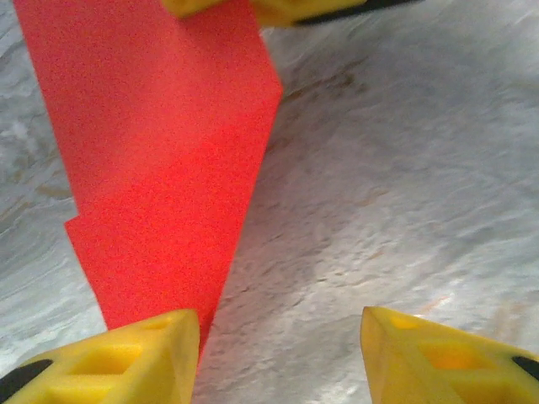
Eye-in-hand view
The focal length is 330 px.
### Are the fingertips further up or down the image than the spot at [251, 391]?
up

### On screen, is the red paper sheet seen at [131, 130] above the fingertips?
yes

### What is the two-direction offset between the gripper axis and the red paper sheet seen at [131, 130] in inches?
left: 2.2; up: 1.7

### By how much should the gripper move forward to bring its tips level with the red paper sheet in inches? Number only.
2.2

